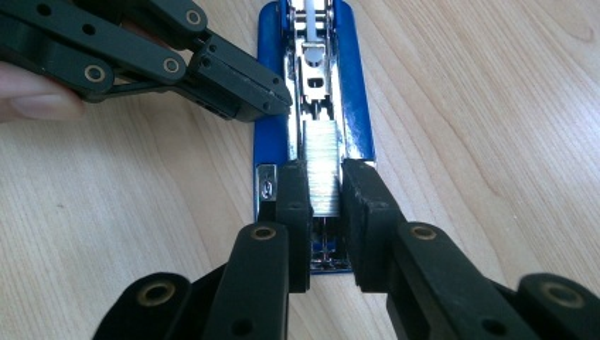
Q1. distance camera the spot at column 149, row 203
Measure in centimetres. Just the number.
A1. 14.6

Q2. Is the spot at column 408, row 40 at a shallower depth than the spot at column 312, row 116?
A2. no

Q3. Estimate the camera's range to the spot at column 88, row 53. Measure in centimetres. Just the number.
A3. 8.8

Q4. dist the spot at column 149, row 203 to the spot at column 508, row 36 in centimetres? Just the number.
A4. 20.8

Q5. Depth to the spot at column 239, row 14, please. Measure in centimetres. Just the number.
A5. 16.4

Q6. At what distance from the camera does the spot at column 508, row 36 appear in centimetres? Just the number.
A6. 16.8

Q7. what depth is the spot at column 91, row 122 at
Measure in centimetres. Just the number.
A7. 15.2

